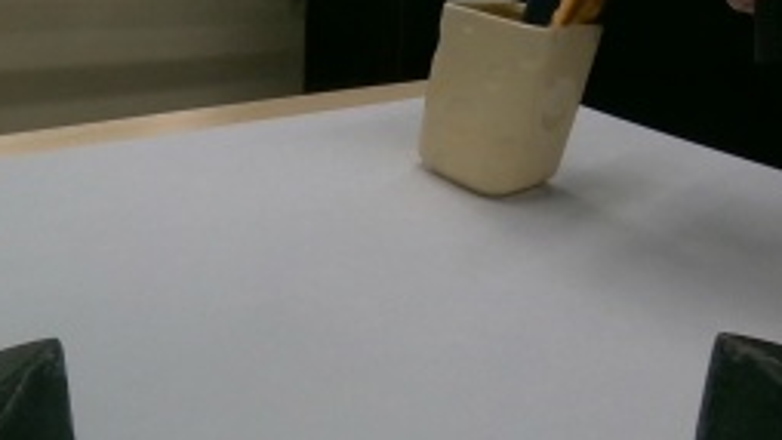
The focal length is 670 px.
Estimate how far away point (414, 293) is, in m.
0.331
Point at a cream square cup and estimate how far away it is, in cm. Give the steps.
Location: (509, 66)
Edge pixels: (472, 188), (521, 22)
Apparent size = sqrt((521 - 472)^2 + (188 - 22)^2) = 173 px
True size ≈ 10.3 cm
Distance from the camera = focal length * true size / apparent size = 670 * 10.3 / 173 = 39.9 cm
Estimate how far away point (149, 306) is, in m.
0.298
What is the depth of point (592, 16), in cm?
41.3
